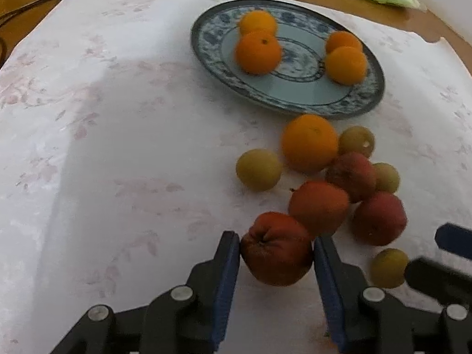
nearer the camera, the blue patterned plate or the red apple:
red apple
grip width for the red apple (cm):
3.1
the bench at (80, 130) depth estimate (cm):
15.2
